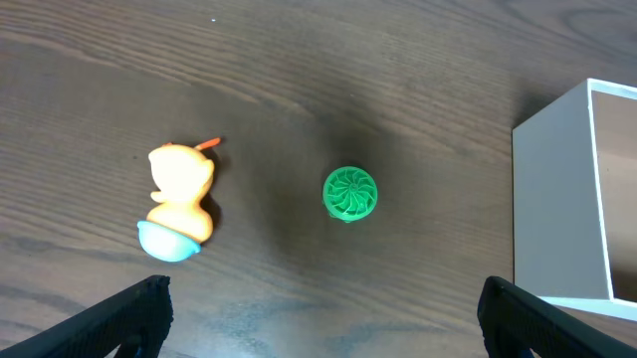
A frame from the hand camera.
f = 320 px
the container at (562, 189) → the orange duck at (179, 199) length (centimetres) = 33
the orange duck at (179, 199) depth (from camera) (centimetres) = 28
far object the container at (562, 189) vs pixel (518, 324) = container at (562, 189)
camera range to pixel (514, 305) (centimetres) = 8
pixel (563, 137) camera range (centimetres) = 29
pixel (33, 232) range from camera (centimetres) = 29
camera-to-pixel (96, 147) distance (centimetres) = 32
